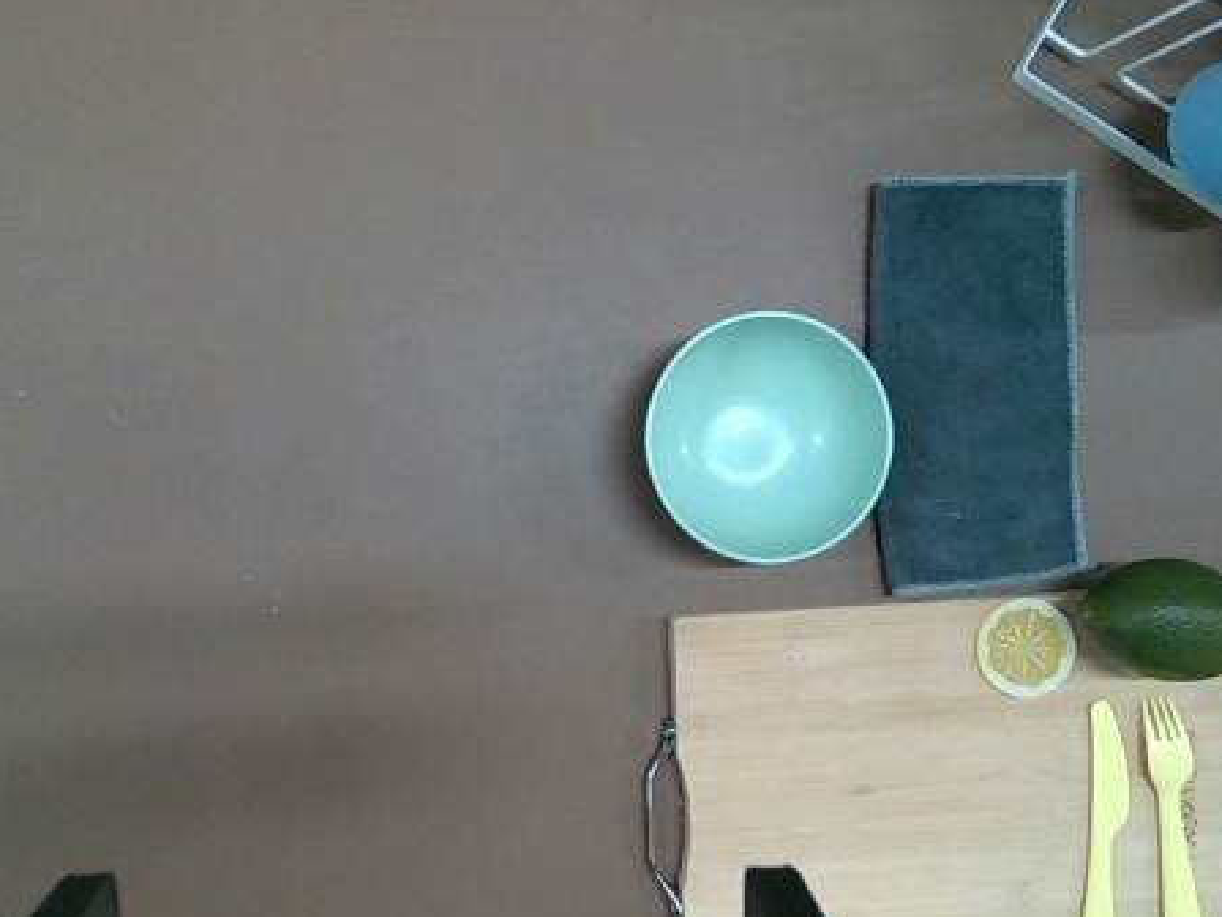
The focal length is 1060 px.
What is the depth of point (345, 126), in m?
0.593
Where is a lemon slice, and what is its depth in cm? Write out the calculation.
Position in the image: (1026, 648)
Edge pixels: (977, 648), (1076, 648)
Size in the image = 1076 − 977 = 99 px
Physical size ≈ 5.8 cm
Distance = focal length × physical size / size in the image = 1060 × 5.8 / 99 = 62.1 cm
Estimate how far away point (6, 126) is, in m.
0.585
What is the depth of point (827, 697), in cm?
60.5
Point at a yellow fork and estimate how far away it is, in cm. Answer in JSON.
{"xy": [1171, 825], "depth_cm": 61.3}
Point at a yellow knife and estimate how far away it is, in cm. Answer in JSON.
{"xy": [1106, 847], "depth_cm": 61.2}
